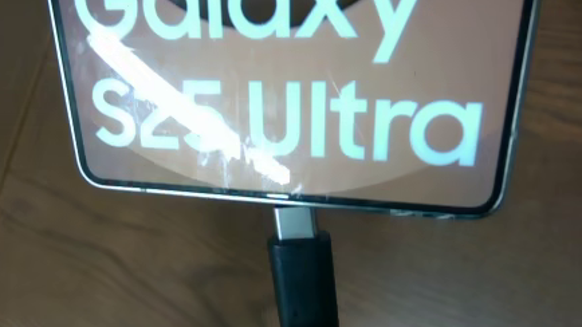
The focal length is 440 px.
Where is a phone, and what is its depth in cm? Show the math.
Location: (309, 89)
Edges: (66, 95), (520, 95)
Span in pixels = 520 - 66 = 454 px
Actual span: about 7.8 cm
Distance from the camera = focal length * actual span / span in pixels = 440 * 7.8 / 454 = 7.6 cm
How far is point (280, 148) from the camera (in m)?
0.074
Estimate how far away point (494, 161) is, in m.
0.069
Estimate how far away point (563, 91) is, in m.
0.337
